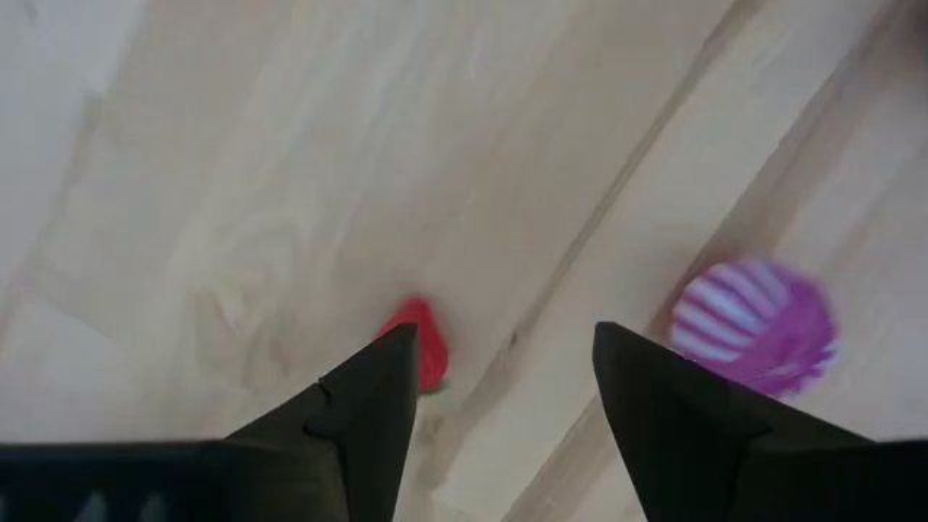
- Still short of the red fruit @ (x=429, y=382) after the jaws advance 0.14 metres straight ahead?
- no
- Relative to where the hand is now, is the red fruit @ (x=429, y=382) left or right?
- left
